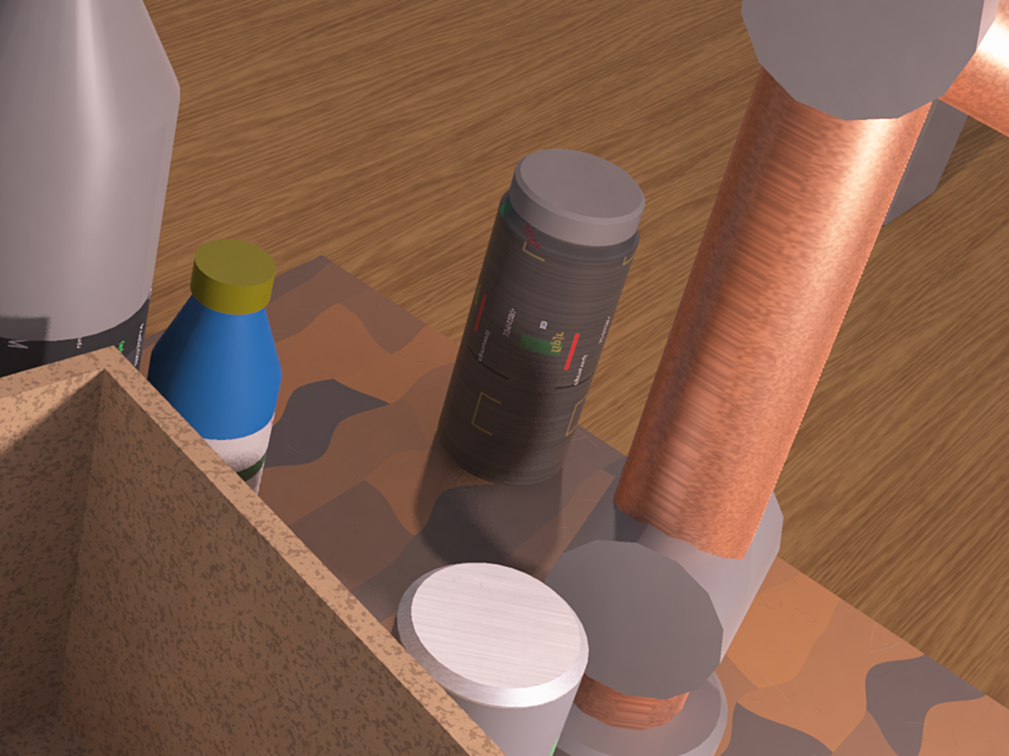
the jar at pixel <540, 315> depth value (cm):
79.8
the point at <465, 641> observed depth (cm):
60.0
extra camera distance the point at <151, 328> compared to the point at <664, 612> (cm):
157.7
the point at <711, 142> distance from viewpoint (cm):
297.2
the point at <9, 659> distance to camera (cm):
64.9
